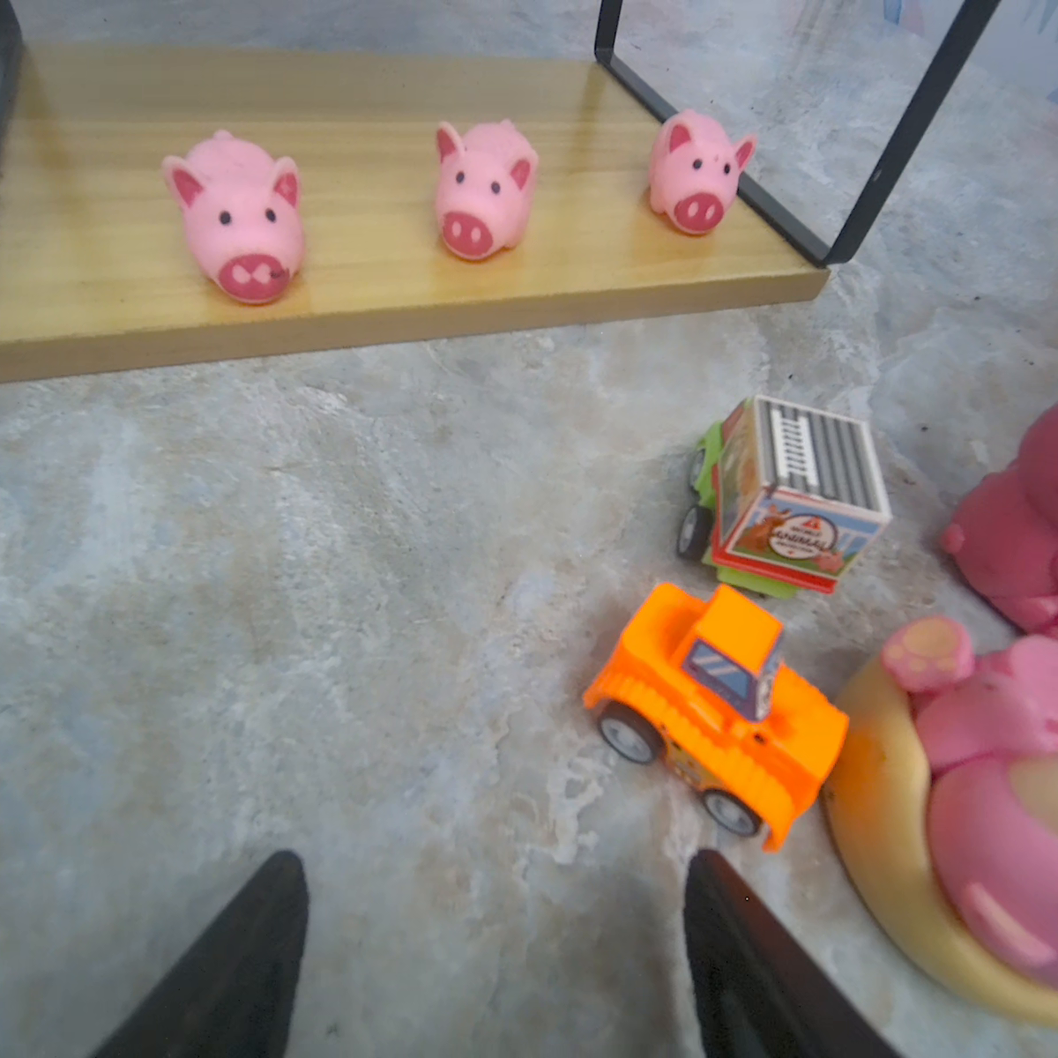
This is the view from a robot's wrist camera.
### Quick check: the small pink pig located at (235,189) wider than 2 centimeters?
Yep.

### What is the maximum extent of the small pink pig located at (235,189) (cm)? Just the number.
4.8

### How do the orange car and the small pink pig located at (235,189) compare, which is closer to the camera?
orange car

